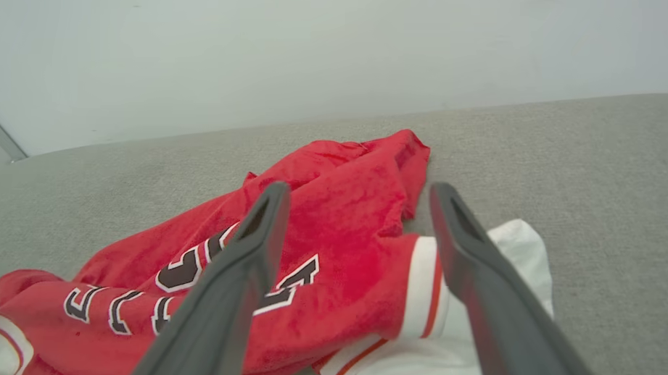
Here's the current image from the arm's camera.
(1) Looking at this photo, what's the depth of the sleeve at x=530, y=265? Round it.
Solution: It's 18 cm away.
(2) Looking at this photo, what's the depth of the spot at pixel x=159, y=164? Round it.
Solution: It's 46 cm away.
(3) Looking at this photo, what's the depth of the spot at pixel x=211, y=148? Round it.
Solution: It's 46 cm away.
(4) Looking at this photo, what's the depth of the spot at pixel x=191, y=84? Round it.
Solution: It's 69 cm away.
